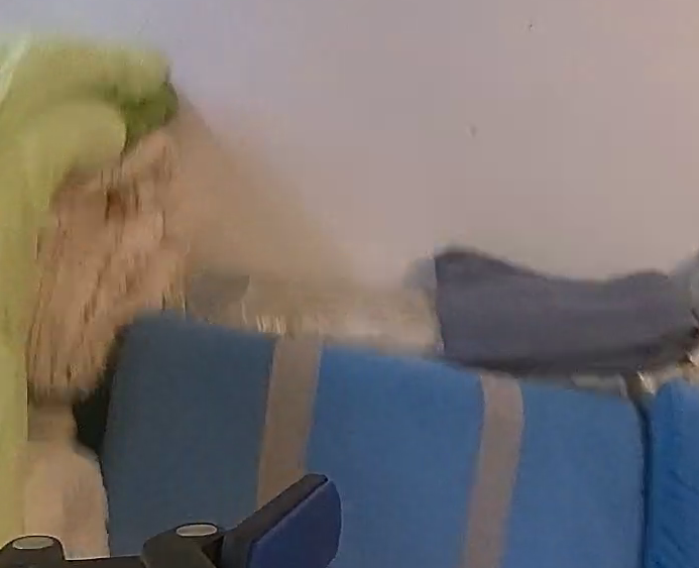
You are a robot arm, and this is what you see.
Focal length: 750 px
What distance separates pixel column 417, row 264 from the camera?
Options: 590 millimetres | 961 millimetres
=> 961 millimetres
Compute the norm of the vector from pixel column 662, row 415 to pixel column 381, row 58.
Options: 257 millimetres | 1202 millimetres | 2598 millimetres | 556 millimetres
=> 556 millimetres
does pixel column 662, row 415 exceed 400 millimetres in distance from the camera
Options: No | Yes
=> Yes
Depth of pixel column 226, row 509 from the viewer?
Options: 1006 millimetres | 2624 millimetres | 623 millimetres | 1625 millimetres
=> 623 millimetres
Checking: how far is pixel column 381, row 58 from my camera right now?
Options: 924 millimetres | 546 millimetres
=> 924 millimetres
